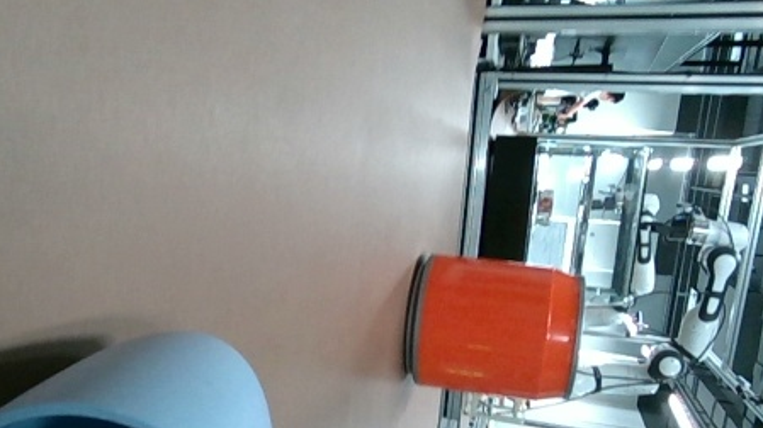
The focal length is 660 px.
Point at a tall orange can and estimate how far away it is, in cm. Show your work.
Position in the image: (491, 323)
Edge pixels: (484, 393), (502, 260)
Apparent span = sqrt((502 - 484)**2 + (393 - 260)**2) = 134 px
True span ~ 17.1 cm
Depth = focal length * true span / apparent span = 660 * 17.1 / 134 = 84.2 cm
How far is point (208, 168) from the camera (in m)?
0.284
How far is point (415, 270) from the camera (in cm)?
84.1
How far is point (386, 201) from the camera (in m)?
0.633
